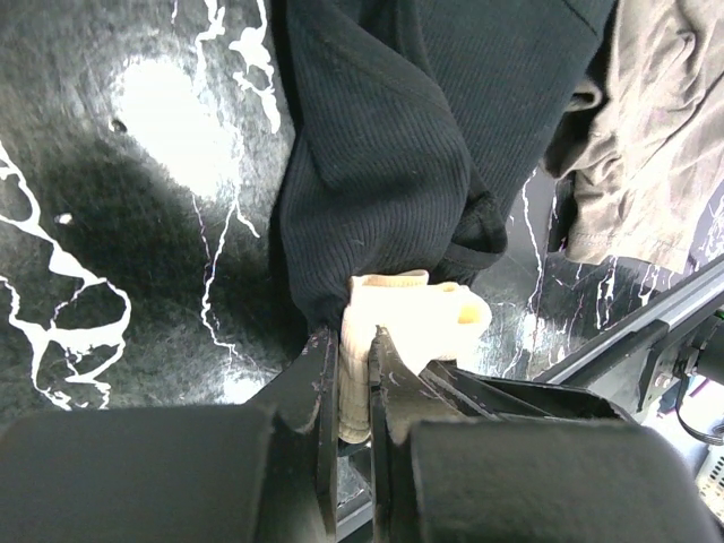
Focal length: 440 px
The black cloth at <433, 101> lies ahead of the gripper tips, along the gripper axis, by 1.5 inches.
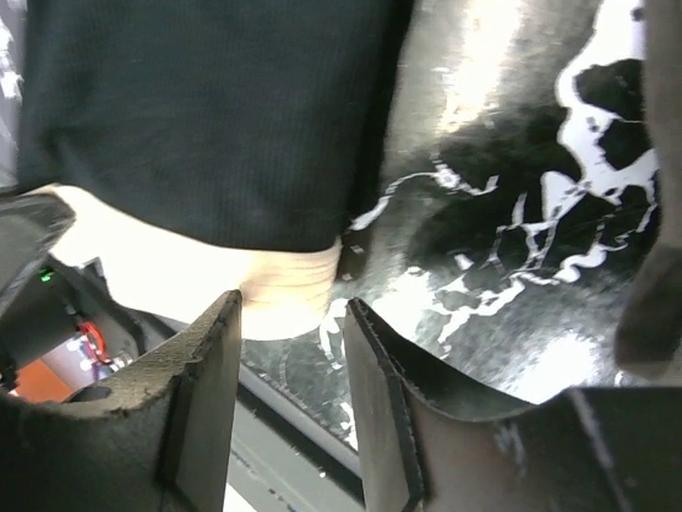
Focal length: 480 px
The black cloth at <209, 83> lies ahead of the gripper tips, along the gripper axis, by 1.6 inches.
